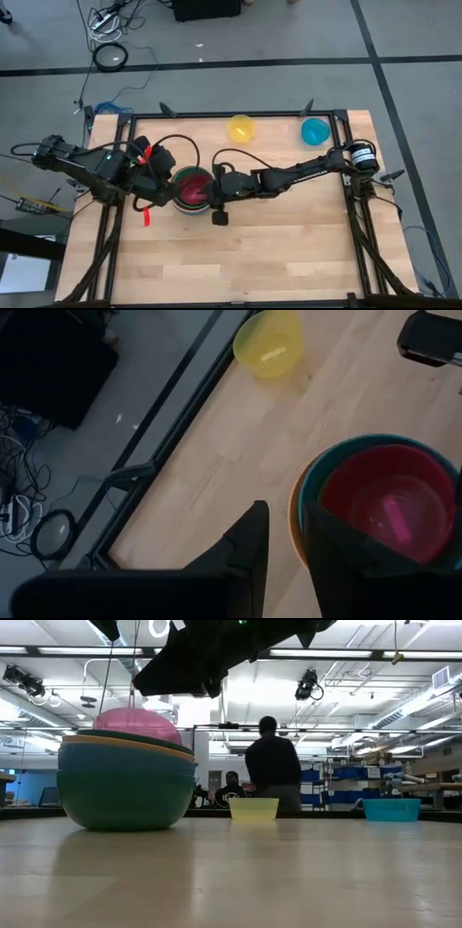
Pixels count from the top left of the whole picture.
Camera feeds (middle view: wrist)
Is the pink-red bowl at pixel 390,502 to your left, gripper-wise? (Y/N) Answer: N
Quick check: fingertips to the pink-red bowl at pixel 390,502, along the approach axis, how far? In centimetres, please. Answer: Approximately 17.0 centimetres
